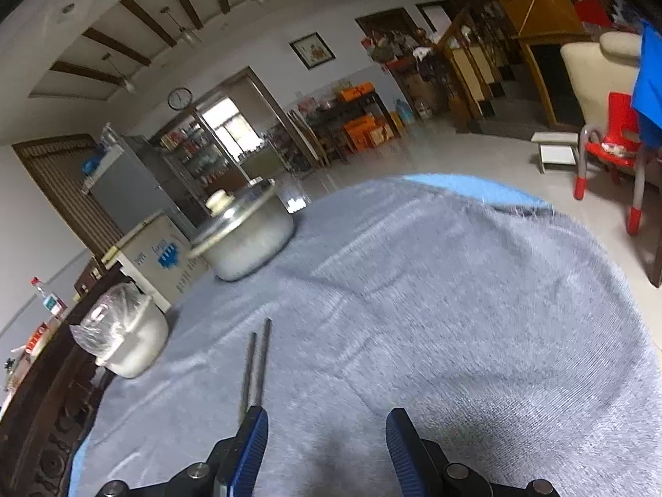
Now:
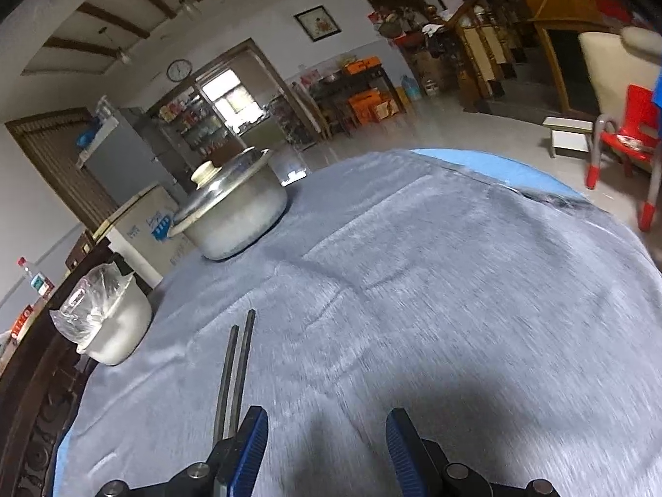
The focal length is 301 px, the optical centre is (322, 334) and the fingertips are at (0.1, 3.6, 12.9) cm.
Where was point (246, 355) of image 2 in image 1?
[265, 355]
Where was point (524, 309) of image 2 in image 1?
[493, 299]
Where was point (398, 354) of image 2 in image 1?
[393, 340]
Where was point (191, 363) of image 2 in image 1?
[213, 369]
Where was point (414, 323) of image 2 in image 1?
[406, 318]
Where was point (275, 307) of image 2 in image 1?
[288, 316]
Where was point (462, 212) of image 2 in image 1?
[444, 228]
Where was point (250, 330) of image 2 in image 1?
[268, 335]
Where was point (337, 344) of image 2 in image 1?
[344, 339]
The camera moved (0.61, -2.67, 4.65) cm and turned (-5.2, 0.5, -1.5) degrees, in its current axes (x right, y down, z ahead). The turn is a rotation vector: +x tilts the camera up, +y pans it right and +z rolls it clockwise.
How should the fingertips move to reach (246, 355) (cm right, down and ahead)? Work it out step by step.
Match in image 1: (265, 355)
Lens distortion: small
With the camera's turn undone = (265, 355) rotated by (5.2, -0.5, 1.5) degrees = (262, 326)
Parallax in y = 326 − 355 = -29 px
Pixels from centre = 326 − 334 = -8 px
Depth = (focal length × move down − pixels from centre × move ahead) ÷ parallax = (301 × (-2.67) − (-8) × 4.65) ÷ (-29) = (-803.67 − (-37.2)) ÷ (-29) = -766.47 ÷ (-29) = 26.4 cm
Right of the camera ≈ -6.9 cm
Down from the camera ≈ 1.8 cm
From the fingertips = (right, down, depth) − fingertips = (-6.9, 1.8, 26.4) − (0.1, 3.6, 12.9) = (-7.0, -1.8, 13.5) cm
Between the fingers? no
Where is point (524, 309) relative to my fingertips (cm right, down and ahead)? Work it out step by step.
Match in image 1: (493, 299)
Lens distortion: large, but it has little effect on this depth
With the camera's turn undone = (493, 299) rotated by (5.2, -0.5, 1.5) degrees = (493, 276)
Parallax in y = 276 − 309 = -33 px
Pixels from centre = 276 − 334 = -58 px
Depth = (focal length × move down − pixels from centre × move ahead) ÷ parallax = (301 × (-2.67) − (-58) × 4.65) ÷ (-33) = (-803.67 − (-269.7)) ÷ (-33) = -533.97 ÷ (-33) = 16.2 cm
Right of the camera ≈ 13.0 cm
Down from the camera ≈ -1.7 cm
From the fingertips = (right, down, depth) − fingertips = (13.0, -1.7, 16.2) − (0.1, 3.6, 12.9) = (12.9, -5.3, 3.3) cm
Between the fingers? no
